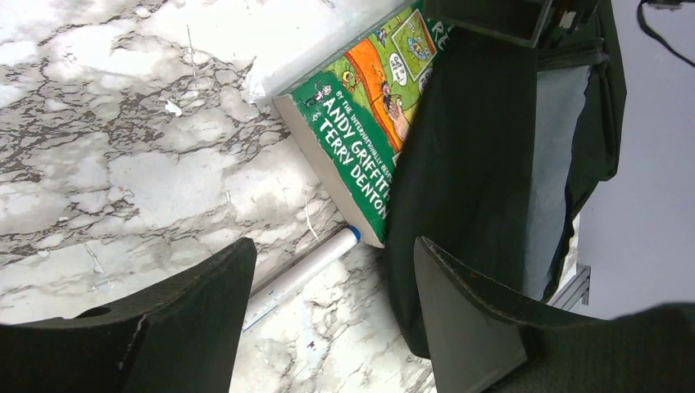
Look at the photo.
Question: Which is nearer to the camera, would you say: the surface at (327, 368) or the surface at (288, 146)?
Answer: surface at (288, 146)

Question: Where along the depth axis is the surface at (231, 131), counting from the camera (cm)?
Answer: 21.1

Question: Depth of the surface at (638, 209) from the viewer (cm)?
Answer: 61.7

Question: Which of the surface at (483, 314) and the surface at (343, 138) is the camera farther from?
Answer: surface at (343, 138)

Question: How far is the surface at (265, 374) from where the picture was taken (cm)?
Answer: 25.3

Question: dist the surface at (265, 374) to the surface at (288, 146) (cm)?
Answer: 16.3

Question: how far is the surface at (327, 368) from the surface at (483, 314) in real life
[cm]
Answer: 25.2

